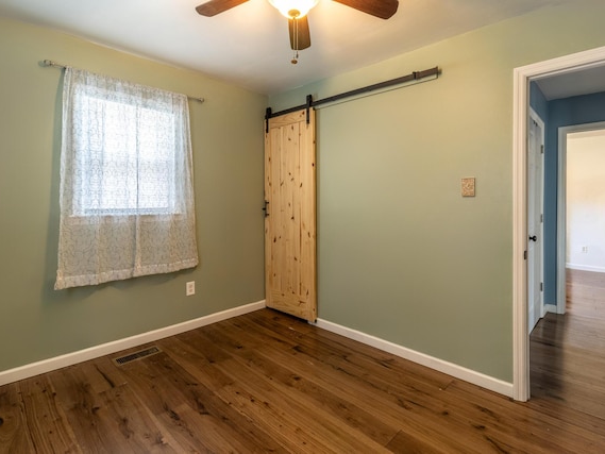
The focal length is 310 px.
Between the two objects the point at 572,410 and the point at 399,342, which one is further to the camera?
the point at 399,342

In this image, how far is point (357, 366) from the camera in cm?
238

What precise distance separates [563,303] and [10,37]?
18.0 ft

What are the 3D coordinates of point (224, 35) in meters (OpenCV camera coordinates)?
(-0.55, -1.36, 2.24)

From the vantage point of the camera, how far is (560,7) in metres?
1.77

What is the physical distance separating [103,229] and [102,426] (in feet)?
4.54

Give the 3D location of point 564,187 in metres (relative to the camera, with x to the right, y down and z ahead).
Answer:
(2.95, -0.44, 3.43)

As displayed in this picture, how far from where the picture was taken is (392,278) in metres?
2.57

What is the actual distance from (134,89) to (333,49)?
1.64 meters

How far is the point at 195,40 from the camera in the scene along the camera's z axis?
2342 millimetres

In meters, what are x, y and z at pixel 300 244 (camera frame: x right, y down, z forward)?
(-0.02, 0.18, 3.26)

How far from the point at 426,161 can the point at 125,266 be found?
8.37 feet

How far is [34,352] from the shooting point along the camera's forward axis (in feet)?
7.49

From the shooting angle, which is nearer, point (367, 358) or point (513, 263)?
point (513, 263)

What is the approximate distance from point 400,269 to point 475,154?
3.33 ft

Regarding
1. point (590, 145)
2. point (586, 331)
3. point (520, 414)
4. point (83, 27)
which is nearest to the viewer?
point (520, 414)

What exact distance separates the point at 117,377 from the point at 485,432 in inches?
93.2

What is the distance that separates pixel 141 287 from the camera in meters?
2.78

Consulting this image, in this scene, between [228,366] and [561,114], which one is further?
[561,114]

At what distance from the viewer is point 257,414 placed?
185cm

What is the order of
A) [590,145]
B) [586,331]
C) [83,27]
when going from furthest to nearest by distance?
[590,145], [586,331], [83,27]

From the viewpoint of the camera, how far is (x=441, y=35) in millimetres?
2157

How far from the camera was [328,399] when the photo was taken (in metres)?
1.98
